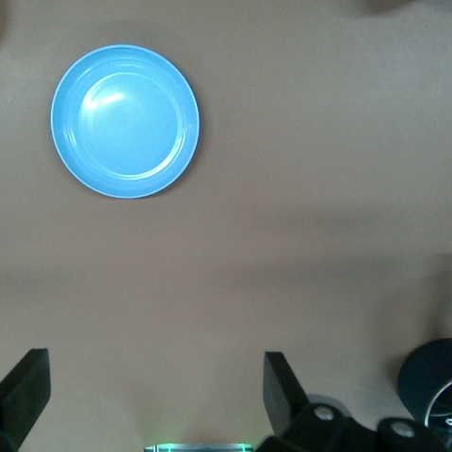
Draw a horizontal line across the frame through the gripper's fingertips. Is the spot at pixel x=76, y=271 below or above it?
above
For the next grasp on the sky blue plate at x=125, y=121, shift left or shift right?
left
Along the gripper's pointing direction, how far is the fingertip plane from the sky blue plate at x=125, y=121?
approximately 35.7 cm
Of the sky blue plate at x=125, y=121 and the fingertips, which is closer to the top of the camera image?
the sky blue plate at x=125, y=121
